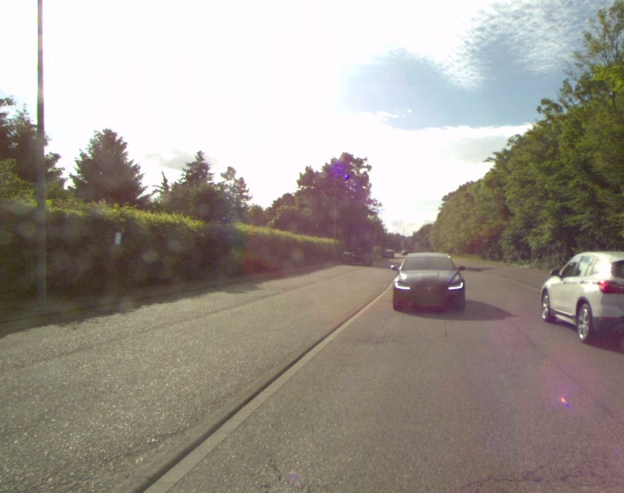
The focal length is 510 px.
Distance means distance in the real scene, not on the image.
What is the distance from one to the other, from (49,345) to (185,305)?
17.0ft

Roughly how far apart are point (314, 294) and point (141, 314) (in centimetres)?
680

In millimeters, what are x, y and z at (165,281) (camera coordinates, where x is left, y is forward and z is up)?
(4533, 18318, -1190)

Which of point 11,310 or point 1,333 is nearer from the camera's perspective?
point 1,333

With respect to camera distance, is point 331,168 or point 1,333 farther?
point 331,168

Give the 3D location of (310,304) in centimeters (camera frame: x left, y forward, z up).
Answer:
(-14, 1499, -168)

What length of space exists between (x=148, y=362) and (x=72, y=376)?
0.94 metres

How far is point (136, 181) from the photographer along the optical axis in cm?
5468

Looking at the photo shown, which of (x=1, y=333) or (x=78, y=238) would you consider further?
(x=78, y=238)

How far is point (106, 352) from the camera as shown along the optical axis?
844 centimetres

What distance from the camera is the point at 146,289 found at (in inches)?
677

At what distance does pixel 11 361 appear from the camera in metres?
7.85

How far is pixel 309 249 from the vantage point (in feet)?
128

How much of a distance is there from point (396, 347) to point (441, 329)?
210 centimetres

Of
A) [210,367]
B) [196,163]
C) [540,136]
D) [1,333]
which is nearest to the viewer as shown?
[210,367]

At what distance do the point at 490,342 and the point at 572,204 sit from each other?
24789 millimetres

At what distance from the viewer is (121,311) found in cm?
1279

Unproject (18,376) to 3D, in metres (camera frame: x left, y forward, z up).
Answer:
(3.34, 7.00, -1.56)

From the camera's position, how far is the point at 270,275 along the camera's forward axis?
25966mm

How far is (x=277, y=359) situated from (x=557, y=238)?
34526 millimetres

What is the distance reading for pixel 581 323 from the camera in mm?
7749

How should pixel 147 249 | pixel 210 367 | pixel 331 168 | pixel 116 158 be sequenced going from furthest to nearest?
pixel 331 168 > pixel 116 158 > pixel 147 249 > pixel 210 367

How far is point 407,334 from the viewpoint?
31.7 feet
